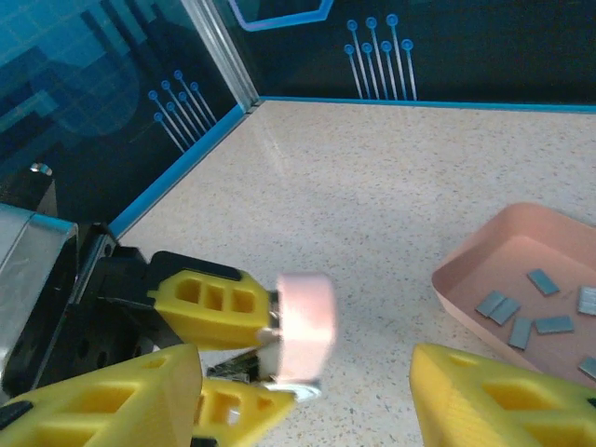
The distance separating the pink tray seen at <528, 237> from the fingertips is 0.35 m.
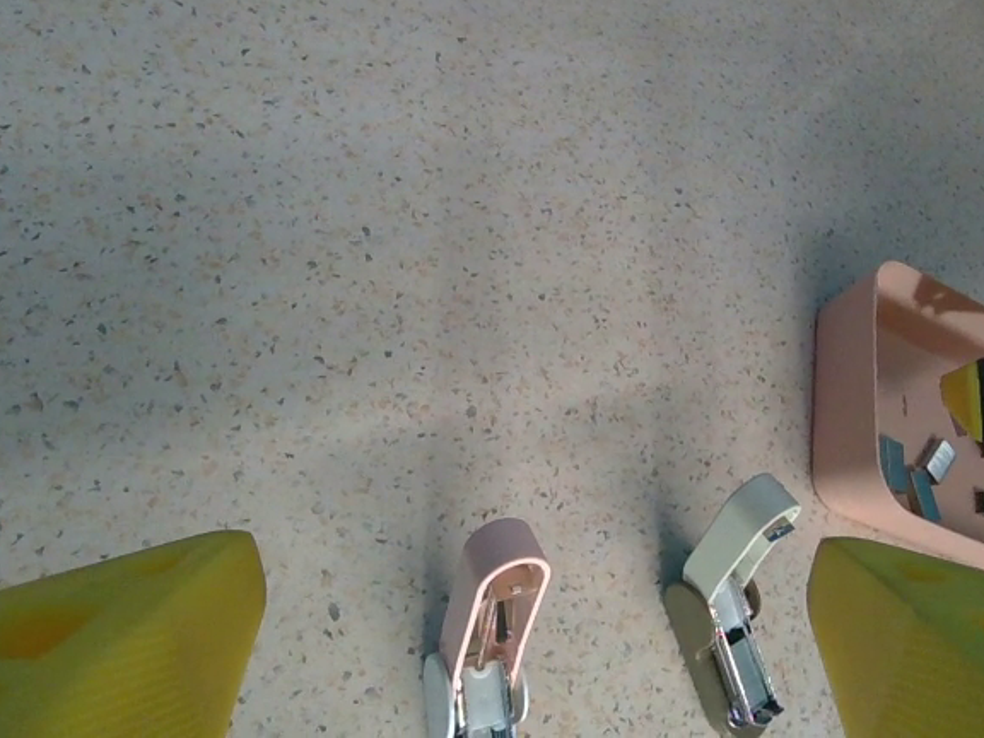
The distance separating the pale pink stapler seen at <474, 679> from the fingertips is 0.14 m.
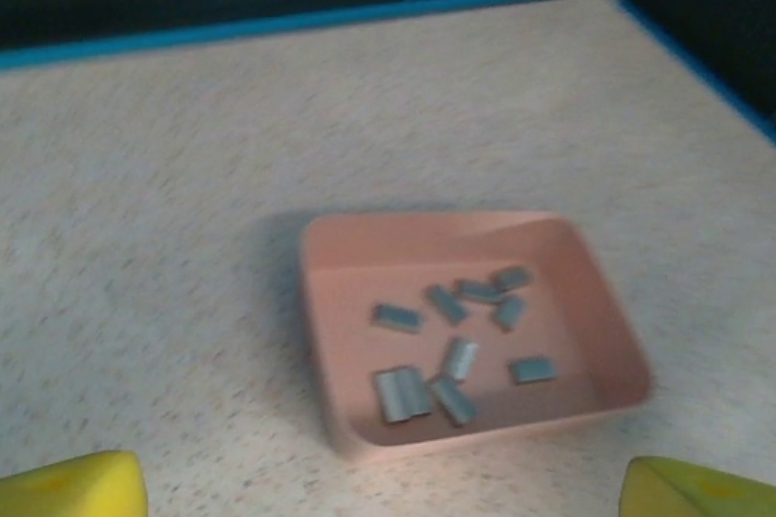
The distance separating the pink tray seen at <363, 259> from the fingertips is 0.27 m.
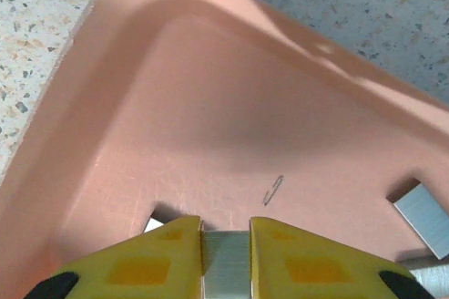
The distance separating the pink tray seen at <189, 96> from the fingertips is 0.05 m.
